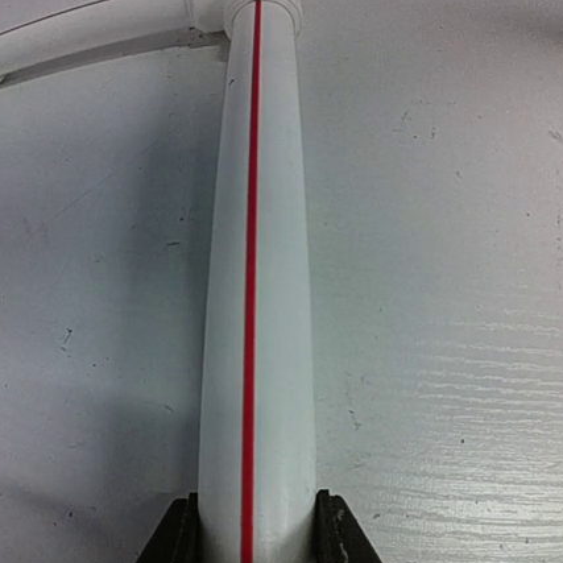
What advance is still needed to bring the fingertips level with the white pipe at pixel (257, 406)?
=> 0.6 centimetres
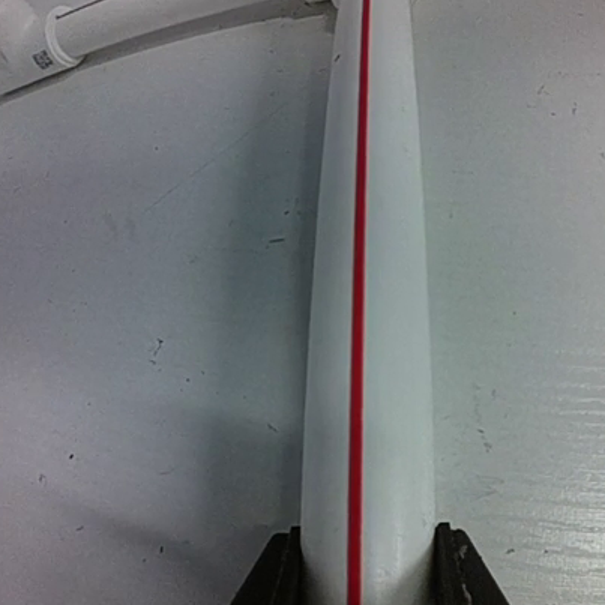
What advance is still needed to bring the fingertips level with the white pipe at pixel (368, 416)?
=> 0.9 centimetres
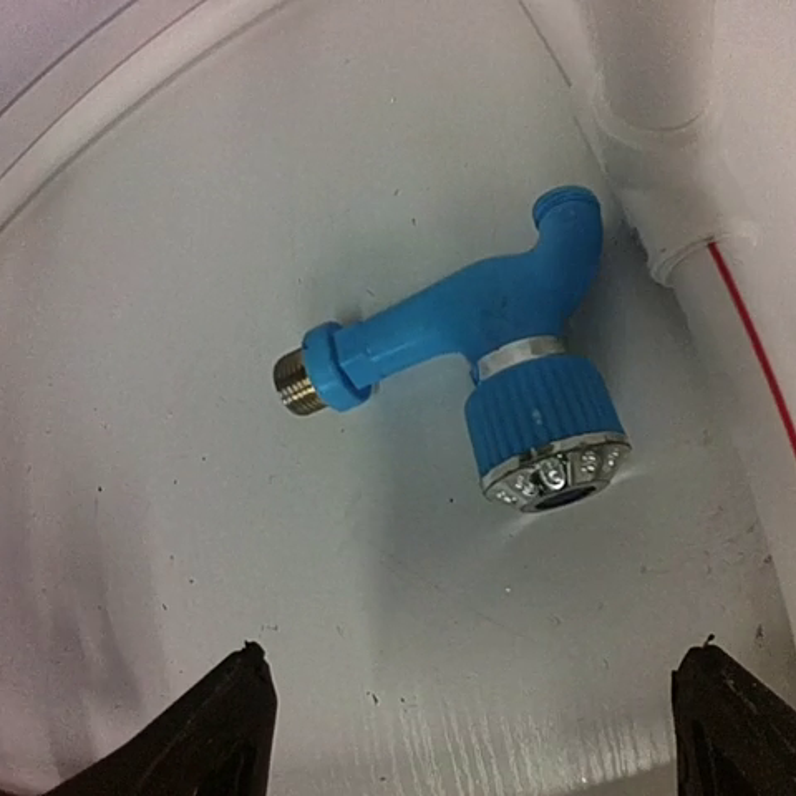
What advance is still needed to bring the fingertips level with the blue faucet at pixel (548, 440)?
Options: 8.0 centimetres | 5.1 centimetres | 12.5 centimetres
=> 5.1 centimetres
